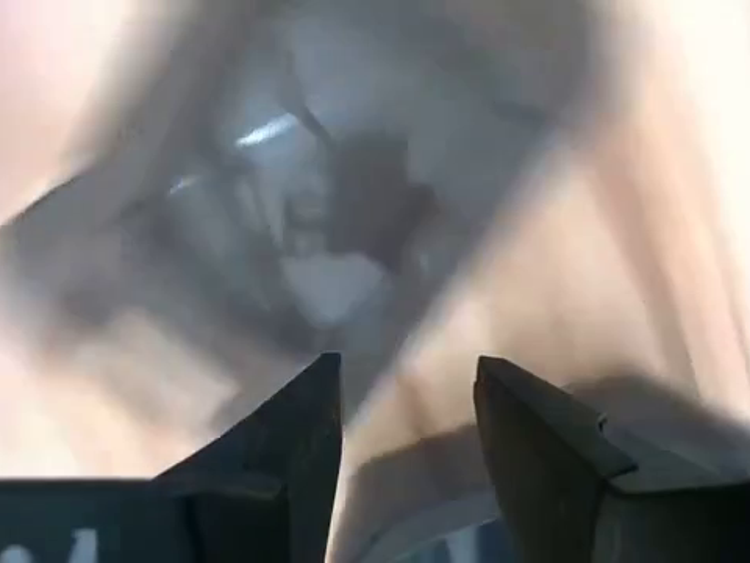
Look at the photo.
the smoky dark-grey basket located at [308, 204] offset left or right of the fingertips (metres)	left: 0.04
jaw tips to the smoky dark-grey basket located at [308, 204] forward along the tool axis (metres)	0.15
